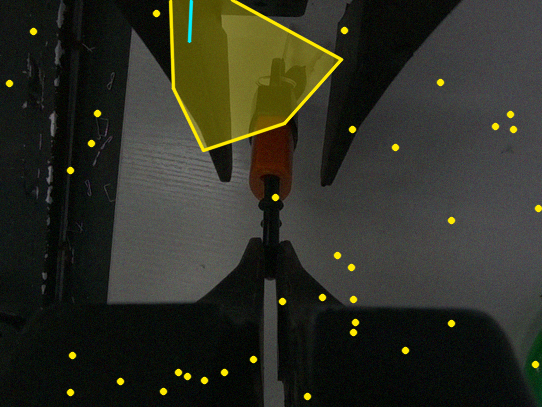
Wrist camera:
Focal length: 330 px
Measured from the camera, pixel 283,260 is 5 inches away.
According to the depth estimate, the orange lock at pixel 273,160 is 6 inches from the camera.
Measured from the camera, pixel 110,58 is 9 inches away.
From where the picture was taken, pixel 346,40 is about 5 inches away.
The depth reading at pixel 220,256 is 9 inches.
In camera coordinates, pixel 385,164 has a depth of 9 inches.
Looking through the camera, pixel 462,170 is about 9 inches away.
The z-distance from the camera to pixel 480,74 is 9 inches.
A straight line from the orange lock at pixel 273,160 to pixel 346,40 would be 2 inches long.
